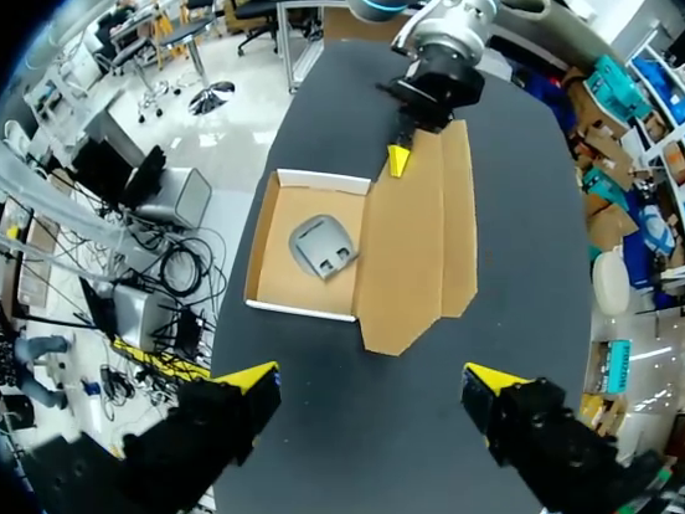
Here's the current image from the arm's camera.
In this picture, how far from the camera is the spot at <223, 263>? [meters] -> It's 1.038 m away.
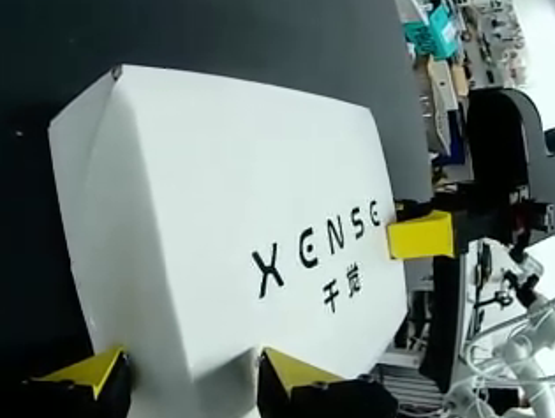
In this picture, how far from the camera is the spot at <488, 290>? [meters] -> It's 3.786 m away.
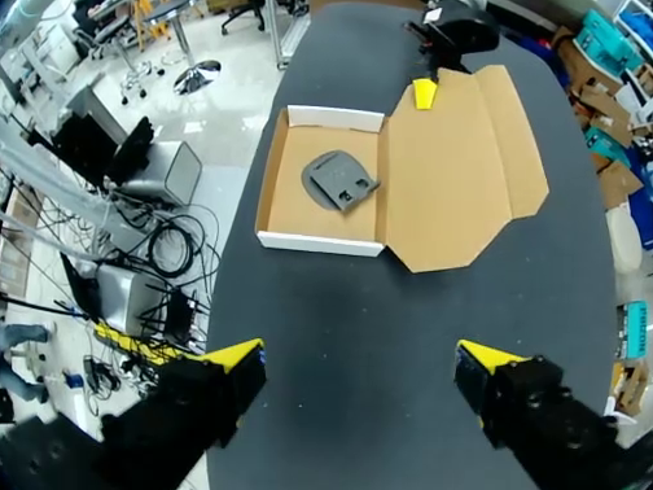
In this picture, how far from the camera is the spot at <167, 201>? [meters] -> It's 1.002 m away.
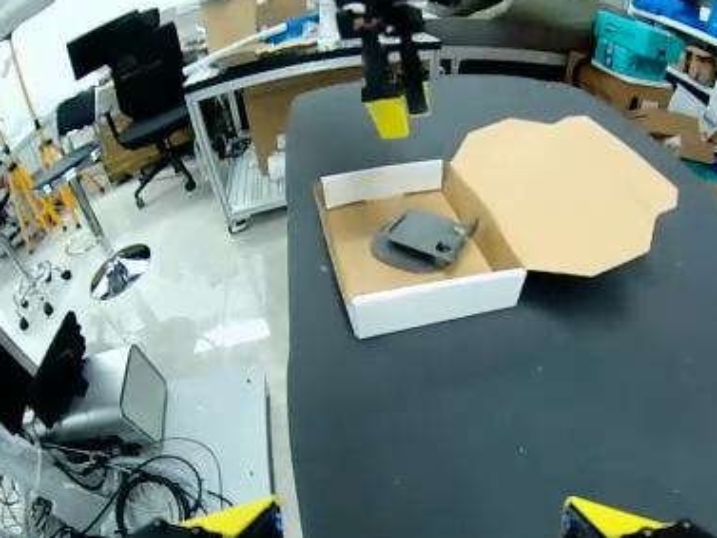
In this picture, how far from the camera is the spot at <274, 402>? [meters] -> It's 1.089 m away.
